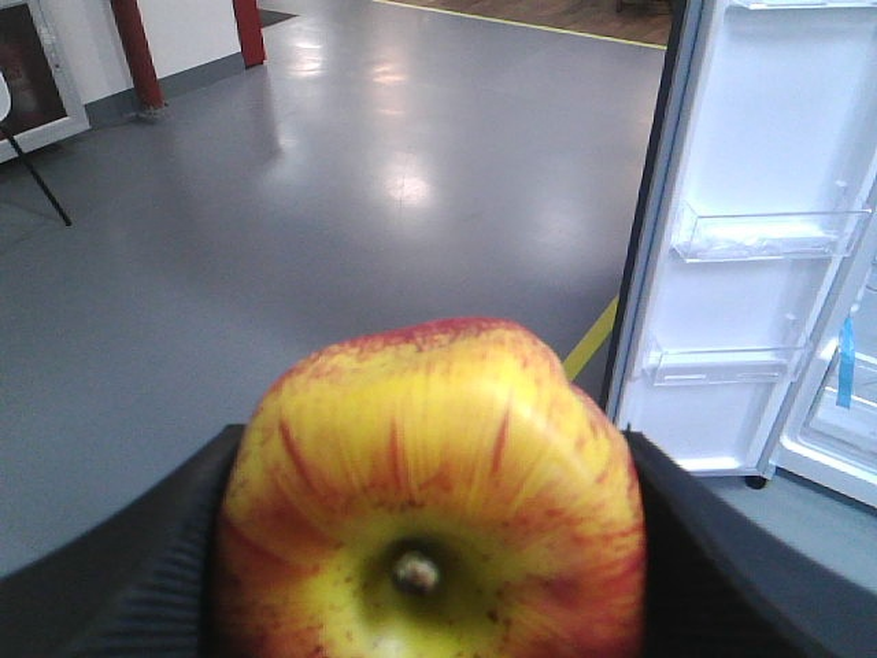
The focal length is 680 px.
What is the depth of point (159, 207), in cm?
270.2
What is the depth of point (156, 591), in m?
0.074
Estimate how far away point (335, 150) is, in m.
3.100
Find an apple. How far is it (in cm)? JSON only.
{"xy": [430, 501], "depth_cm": 8.7}
